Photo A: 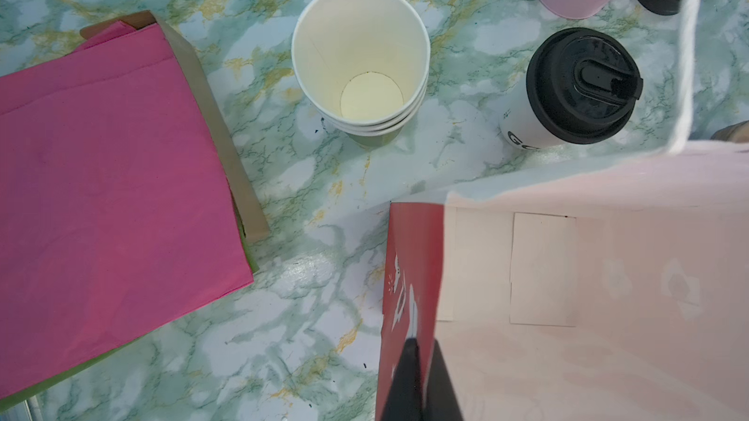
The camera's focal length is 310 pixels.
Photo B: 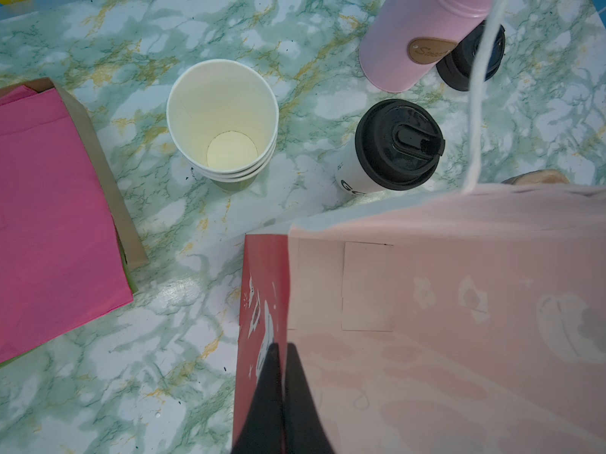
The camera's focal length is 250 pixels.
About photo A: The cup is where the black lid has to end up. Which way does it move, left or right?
left
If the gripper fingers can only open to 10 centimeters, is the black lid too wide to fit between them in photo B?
no
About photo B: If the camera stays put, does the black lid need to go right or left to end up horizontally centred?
left
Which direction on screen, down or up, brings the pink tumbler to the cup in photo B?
down
